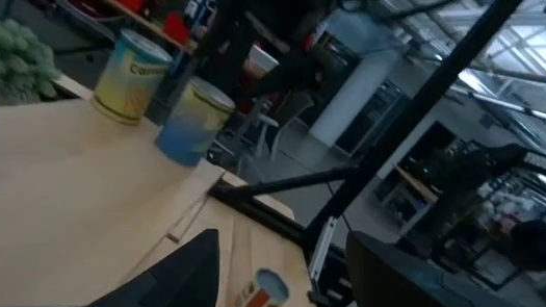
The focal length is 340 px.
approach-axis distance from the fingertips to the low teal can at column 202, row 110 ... 13 inches
